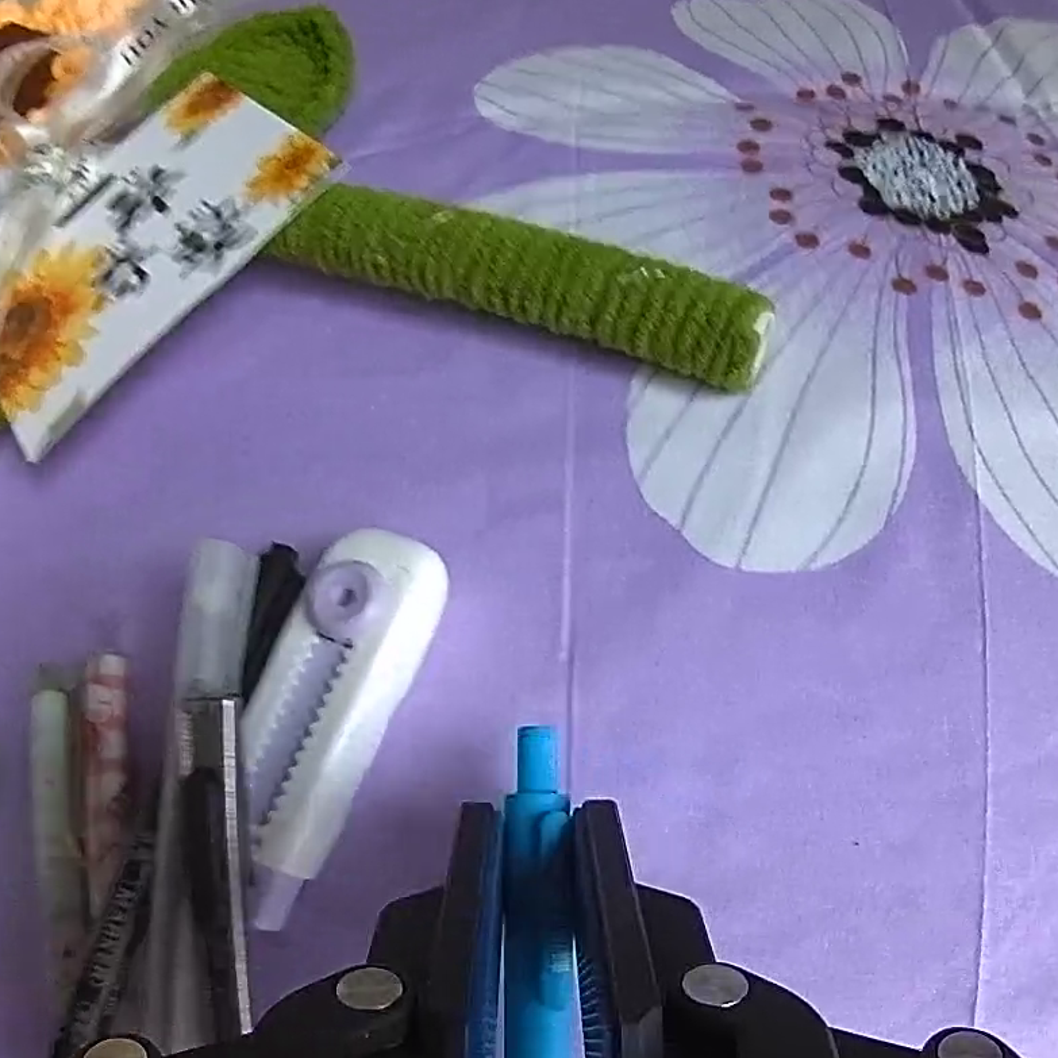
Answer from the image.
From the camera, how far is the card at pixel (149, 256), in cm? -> roughly 18.8 centimeters
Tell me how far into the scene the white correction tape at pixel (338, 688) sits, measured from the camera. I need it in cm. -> roughly 14.5 centimeters
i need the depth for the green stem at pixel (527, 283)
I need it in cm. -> roughly 16.8 centimeters
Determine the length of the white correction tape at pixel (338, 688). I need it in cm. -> roughly 6.6 centimeters
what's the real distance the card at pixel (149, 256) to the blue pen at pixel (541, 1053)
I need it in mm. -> roughly 203 millimeters
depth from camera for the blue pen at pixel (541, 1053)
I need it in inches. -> roughly 4.4 inches
